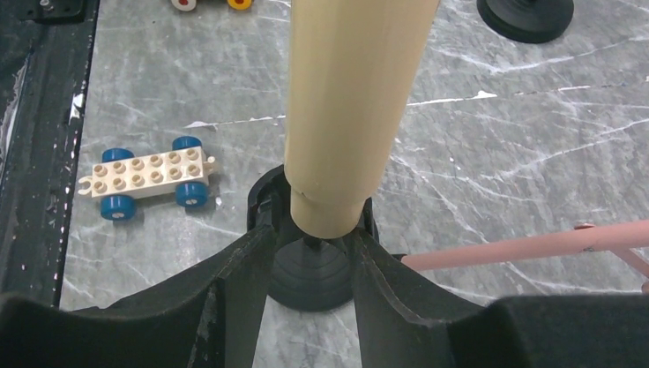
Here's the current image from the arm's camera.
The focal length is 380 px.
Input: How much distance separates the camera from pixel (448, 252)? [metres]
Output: 0.276
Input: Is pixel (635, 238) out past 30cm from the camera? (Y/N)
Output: N.
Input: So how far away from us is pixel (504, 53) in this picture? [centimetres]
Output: 43.7
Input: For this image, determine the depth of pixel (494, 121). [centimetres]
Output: 39.8
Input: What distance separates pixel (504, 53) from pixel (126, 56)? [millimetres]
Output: 424
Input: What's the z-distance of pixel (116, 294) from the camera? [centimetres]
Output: 31.6
